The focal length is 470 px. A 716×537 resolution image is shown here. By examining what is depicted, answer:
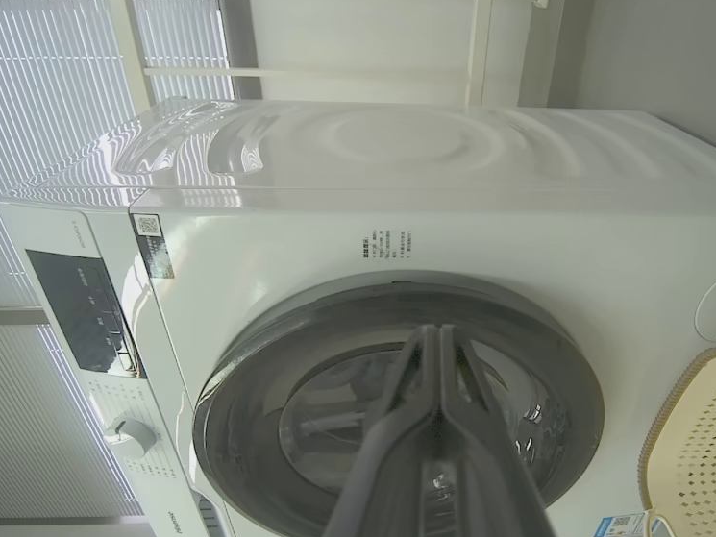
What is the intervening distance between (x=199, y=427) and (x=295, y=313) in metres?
0.190

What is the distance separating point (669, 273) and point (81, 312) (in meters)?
0.616

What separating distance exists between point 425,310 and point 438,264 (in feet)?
0.161

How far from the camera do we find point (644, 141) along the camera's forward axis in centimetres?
66.8

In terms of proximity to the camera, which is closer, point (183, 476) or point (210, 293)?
point (210, 293)

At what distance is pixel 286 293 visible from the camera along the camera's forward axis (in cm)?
49.7

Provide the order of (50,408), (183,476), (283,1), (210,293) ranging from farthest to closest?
(50,408)
(283,1)
(183,476)
(210,293)

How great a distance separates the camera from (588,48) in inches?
42.55

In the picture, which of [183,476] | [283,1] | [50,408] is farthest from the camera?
[50,408]

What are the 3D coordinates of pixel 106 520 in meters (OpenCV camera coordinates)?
(-1.201, 1.206, 2.328)

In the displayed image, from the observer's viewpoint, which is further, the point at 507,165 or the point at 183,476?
the point at 183,476

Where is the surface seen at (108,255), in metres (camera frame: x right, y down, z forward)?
(-0.235, -0.012, 0.484)

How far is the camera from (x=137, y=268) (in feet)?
1.604

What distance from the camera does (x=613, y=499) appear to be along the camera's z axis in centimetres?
64.4

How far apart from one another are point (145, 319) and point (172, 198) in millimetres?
136

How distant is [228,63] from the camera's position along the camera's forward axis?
4.444 feet

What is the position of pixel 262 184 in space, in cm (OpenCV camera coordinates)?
(-9.3, -8.2, 49.3)

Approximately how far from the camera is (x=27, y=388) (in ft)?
6.428

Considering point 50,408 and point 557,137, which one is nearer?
point 557,137

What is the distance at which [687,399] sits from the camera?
1.650 feet

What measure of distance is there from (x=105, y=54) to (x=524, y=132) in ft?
3.972

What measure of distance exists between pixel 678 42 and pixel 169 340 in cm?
88.9

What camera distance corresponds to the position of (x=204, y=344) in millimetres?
530
